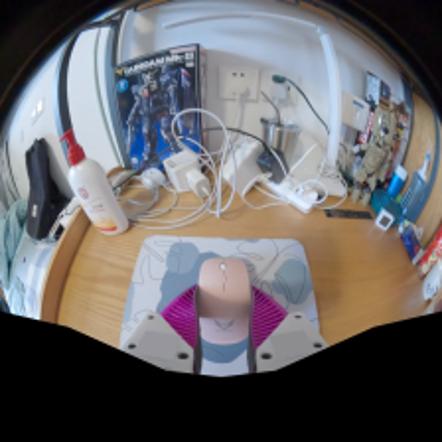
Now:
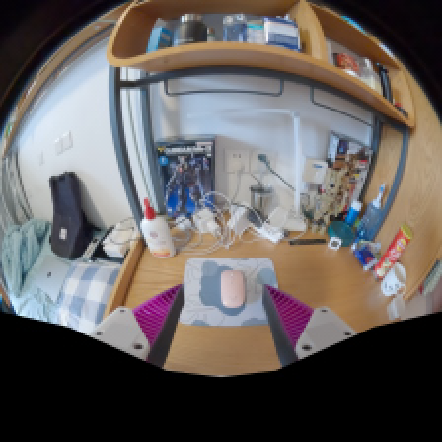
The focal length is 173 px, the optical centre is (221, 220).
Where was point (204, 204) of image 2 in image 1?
[183, 144]
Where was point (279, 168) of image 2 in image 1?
[304, 99]
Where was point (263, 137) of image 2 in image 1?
[278, 54]
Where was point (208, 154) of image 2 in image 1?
[188, 64]
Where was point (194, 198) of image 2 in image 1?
[168, 136]
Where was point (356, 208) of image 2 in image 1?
[401, 175]
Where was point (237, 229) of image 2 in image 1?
[238, 184]
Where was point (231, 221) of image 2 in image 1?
[227, 169]
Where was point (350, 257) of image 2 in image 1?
[398, 243]
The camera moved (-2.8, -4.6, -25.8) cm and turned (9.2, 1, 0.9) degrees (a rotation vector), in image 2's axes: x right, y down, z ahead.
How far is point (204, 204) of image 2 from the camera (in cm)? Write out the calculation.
Match in image 1: (183, 144)
Lens distortion: too large to triangulate
Depth ≈ 62.1 cm
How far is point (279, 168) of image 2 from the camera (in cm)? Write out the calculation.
Match in image 1: (304, 99)
Lens distortion: too large to triangulate
Depth ≈ 60.3 cm
